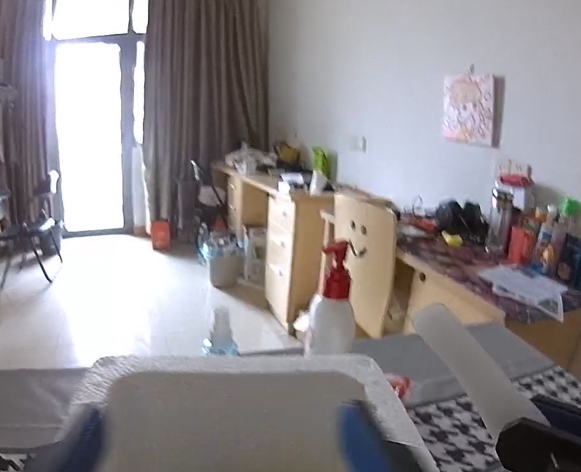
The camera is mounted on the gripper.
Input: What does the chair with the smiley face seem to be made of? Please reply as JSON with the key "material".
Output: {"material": "wood"}
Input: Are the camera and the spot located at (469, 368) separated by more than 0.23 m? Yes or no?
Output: no
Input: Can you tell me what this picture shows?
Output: It shows a bright room with cluttered wooden desks along a wall, a chair with a smiley face on its back, long curtains beside a glass door, and a pump bottle and a white foam-like object in the foreground.
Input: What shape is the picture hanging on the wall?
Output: It is roughly square.
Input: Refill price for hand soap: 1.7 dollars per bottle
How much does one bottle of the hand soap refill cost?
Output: 1.7 dollars
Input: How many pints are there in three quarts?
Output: Six pints
